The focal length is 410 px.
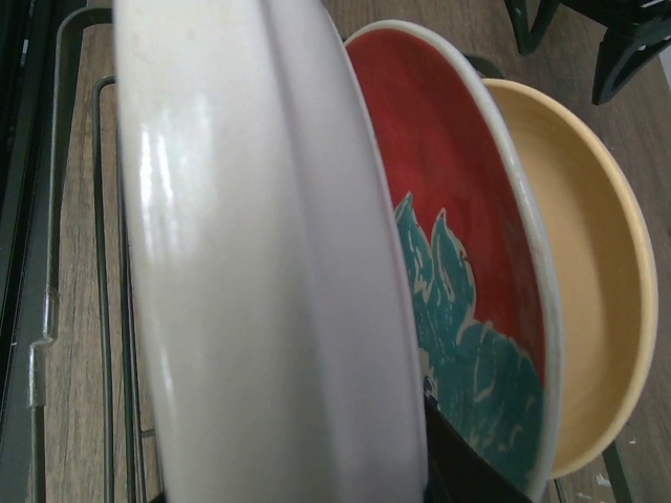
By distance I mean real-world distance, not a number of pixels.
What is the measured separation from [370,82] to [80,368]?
0.224 metres

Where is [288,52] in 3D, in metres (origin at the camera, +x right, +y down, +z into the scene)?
(-0.007, -0.032, 0.065)

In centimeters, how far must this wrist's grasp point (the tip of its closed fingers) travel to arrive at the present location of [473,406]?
6.0

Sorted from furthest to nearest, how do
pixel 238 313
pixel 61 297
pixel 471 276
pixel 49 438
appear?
pixel 61 297
pixel 49 438
pixel 471 276
pixel 238 313

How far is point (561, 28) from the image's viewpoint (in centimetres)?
50.9

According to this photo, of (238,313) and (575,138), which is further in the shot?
(575,138)

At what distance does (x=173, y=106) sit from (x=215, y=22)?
15 millimetres

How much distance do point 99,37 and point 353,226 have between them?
12.96 inches

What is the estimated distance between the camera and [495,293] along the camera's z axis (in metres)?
0.117

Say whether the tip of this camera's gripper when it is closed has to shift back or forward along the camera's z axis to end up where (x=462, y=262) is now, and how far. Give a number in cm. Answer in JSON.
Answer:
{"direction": "forward", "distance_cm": 4.0}

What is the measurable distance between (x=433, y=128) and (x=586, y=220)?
0.256 ft

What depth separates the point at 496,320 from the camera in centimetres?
11.8

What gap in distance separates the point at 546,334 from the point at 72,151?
29.5 cm

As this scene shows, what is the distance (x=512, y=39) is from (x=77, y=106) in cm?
45.1

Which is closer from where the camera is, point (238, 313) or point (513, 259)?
point (238, 313)

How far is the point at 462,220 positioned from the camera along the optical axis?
132mm

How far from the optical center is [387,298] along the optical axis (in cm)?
6.1

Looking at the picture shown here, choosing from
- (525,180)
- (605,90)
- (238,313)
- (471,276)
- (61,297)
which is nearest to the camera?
(238,313)

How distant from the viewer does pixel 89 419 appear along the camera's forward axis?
231 mm

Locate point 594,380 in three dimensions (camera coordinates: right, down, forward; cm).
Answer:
(10.4, 5.2, 16.1)

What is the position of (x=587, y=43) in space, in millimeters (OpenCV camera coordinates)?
(327, -268, 521)

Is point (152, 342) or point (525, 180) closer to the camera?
point (152, 342)

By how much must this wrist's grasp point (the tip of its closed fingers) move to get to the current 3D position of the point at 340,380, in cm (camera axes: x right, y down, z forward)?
(-0.1, -1.7, -4.1)

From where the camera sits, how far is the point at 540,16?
0.372m

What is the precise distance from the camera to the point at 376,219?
0.209 ft

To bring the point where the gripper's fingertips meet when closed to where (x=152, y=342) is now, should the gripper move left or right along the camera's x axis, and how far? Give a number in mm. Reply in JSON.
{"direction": "left", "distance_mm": 25}

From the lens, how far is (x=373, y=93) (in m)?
0.164
